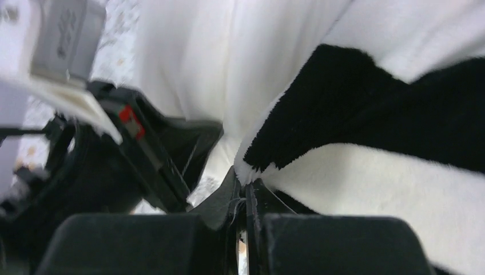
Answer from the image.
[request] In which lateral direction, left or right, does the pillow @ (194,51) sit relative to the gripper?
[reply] left
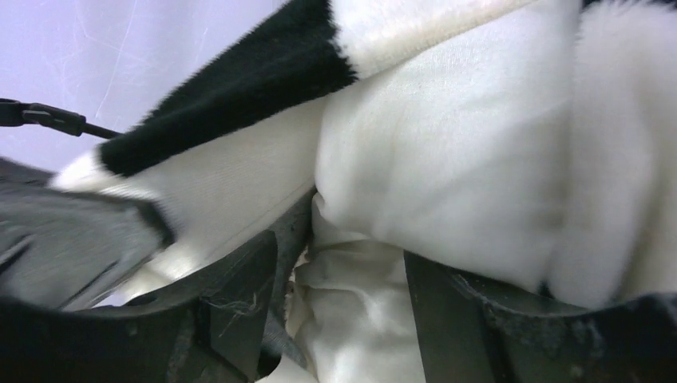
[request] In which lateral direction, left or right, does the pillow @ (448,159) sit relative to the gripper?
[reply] right
